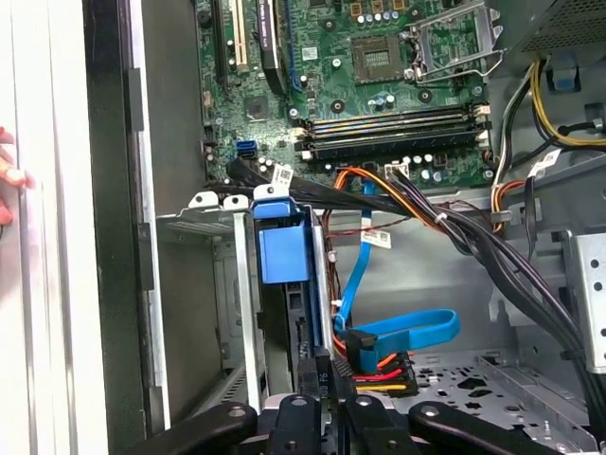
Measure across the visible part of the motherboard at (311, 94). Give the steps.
Actual size ≈ 24.7 cm
Opposite edges: (202, 94), (486, 94)
Size in the image = 486 - 202 = 284 px
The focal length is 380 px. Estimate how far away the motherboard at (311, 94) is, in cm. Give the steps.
Depth = focal length × actual size / size in the image = 380 × 24.7 / 284 = 33.0 cm
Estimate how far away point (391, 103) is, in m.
0.324
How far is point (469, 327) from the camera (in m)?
0.326
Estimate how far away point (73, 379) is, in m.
0.354
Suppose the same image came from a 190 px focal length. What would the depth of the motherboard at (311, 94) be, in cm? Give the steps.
Depth = focal length × actual size / size in the image = 190 × 24.7 / 284 = 16.5 cm
